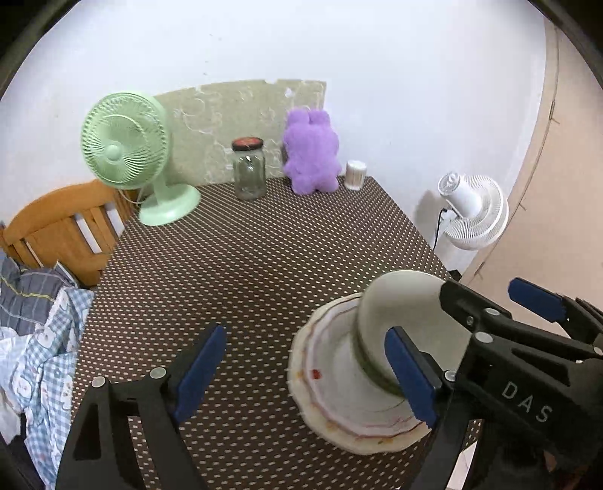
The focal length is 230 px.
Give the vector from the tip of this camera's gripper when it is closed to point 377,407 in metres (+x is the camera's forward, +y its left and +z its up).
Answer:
(0.081, -0.083, -0.127)

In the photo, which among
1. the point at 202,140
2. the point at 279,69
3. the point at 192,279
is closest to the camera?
the point at 192,279

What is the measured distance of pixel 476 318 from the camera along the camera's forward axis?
0.083m

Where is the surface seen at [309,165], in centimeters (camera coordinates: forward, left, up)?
(50.7, -1.4, 22.7)

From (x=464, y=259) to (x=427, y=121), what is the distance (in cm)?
99.3

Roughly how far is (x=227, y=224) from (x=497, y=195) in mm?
808

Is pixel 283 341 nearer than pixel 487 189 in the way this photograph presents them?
Yes

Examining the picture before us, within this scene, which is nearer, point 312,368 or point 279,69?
point 312,368

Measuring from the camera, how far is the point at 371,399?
8.68 inches

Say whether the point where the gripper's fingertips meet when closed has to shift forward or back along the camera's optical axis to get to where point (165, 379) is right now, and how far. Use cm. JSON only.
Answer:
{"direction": "back", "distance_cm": 6.4}

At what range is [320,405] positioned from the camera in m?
0.194

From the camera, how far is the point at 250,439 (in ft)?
0.663

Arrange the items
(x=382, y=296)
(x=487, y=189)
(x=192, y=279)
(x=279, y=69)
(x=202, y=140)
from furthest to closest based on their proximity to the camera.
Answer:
(x=487, y=189) → (x=202, y=140) → (x=279, y=69) → (x=192, y=279) → (x=382, y=296)

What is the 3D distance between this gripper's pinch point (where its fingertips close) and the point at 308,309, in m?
0.205

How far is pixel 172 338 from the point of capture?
0.281 metres

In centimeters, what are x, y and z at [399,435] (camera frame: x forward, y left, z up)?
(17.2, -9.8, -17.7)

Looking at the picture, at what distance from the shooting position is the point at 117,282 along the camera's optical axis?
33.4 centimetres

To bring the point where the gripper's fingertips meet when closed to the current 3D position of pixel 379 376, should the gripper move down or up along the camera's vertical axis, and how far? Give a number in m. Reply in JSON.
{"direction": "down", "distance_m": 0.055}

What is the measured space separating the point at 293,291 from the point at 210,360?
0.262m

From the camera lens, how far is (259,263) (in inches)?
15.41

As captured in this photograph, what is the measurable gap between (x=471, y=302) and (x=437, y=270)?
357 mm

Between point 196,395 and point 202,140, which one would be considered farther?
point 202,140

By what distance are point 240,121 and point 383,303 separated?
0.540m

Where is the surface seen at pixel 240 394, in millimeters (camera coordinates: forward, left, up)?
(241, 76, -159)

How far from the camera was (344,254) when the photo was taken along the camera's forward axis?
41.8 cm

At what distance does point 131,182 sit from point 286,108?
1.328ft

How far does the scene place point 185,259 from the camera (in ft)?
1.266
